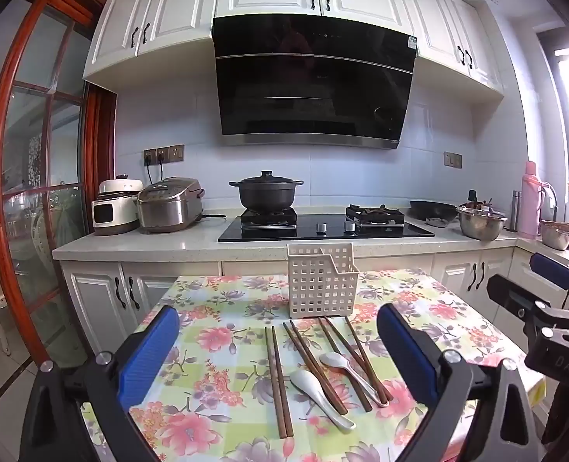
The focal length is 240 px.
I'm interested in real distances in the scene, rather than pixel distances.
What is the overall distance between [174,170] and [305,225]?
786mm

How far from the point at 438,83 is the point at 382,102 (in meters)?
0.546

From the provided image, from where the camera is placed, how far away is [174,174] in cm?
118.8

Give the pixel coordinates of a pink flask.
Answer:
[530, 202]

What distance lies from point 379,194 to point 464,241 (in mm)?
616

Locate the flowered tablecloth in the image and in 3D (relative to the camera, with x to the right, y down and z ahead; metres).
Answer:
[210,334], at (-0.148, 0.206, 0.430)

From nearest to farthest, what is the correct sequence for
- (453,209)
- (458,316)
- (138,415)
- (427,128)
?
1. (138,415)
2. (458,316)
3. (453,209)
4. (427,128)

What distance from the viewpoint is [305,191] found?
1247mm

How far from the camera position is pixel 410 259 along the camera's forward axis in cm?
73.3

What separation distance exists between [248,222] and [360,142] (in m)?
0.699

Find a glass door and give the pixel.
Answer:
[39, 179]

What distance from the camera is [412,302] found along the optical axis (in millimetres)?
524

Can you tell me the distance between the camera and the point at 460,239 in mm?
734

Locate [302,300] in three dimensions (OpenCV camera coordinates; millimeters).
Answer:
(38, 142, 477)

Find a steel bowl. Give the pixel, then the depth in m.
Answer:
(481, 222), 0.708 m

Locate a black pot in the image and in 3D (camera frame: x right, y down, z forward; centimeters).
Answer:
(266, 192), at (-6.6, -14.0, 87.2)

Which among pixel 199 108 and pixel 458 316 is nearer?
pixel 458 316

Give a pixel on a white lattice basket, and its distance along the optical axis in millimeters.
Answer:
[320,284], 468 millimeters

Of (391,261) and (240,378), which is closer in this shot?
(240,378)

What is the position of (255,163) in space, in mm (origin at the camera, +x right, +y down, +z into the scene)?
(-146, -348, 1203)

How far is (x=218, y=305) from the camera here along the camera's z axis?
54.6cm

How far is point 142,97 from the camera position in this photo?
106.6cm

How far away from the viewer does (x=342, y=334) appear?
0.430m
